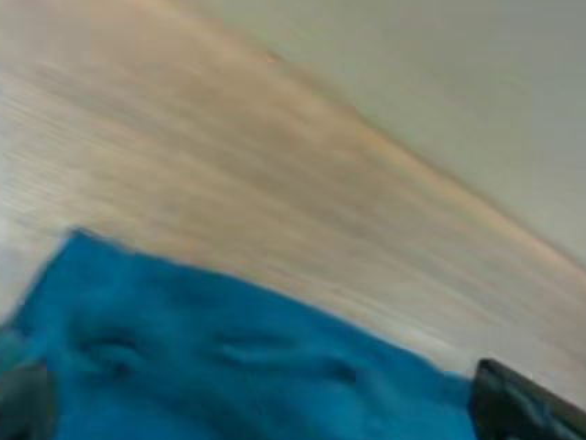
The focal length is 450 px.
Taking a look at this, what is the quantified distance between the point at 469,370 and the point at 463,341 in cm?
2.2

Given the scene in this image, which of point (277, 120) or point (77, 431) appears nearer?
point (77, 431)

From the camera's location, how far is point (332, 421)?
271mm

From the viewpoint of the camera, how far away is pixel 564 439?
6.8cm

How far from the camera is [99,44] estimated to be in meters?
0.26

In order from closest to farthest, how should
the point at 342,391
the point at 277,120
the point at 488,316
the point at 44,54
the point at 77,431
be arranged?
the point at 77,431, the point at 44,54, the point at 342,391, the point at 277,120, the point at 488,316

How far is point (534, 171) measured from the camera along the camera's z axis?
0.36 meters

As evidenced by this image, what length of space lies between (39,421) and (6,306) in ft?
0.46

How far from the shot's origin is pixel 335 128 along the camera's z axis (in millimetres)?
344

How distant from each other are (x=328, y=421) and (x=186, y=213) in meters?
0.15

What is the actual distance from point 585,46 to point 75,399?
32.2cm

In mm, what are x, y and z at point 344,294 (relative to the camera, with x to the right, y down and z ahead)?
(34, 50, 303)

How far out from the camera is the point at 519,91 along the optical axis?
0.29 metres

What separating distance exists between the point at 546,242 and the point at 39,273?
0.44 meters

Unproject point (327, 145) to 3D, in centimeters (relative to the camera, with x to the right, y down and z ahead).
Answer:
(2.5, -5.5, 33.5)

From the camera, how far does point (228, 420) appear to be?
0.24 metres

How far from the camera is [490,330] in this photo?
1.224ft

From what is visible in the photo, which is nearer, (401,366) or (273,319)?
(273,319)

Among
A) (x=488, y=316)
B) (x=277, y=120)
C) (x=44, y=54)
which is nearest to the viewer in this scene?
(x=44, y=54)

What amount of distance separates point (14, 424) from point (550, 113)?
0.33m

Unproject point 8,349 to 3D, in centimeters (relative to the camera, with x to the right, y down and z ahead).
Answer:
(-12.9, 5.9, 19.4)

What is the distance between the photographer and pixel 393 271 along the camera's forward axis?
1.095ft

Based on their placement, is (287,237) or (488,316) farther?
(488,316)
